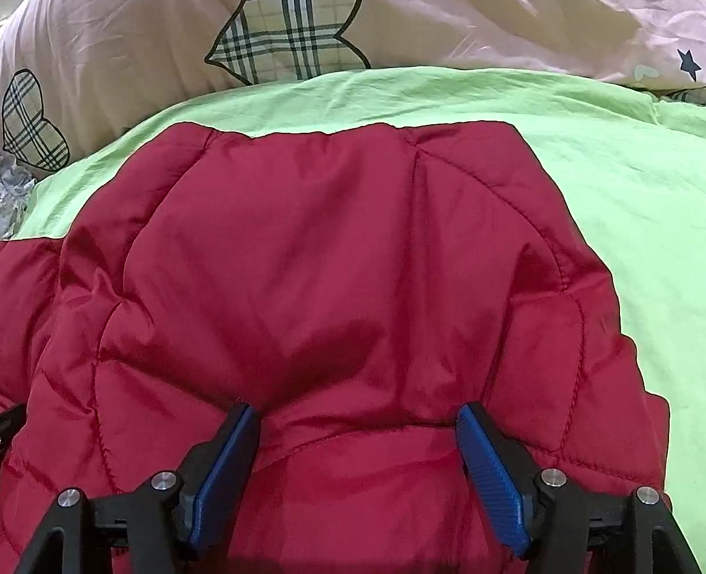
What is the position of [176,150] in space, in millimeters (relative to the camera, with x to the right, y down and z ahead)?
(-85, -68, 150)

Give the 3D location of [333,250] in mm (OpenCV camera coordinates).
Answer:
(-6, -12, 122)

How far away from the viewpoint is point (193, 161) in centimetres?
14.8

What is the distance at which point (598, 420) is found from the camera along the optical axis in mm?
90

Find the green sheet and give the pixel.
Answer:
[694,267]

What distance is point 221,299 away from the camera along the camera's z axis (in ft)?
0.389

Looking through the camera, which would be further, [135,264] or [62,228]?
[62,228]

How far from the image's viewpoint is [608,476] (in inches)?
3.07

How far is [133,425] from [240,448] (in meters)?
0.052

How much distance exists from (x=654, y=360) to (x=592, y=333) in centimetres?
8.8

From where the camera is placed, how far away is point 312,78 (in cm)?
35.2

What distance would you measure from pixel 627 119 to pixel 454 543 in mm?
424

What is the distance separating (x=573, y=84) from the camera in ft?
0.942

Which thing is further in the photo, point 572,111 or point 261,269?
point 572,111

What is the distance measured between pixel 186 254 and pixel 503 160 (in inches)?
5.28

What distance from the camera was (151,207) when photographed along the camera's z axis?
0.141 m

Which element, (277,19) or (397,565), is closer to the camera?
(397,565)

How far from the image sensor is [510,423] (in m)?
0.102
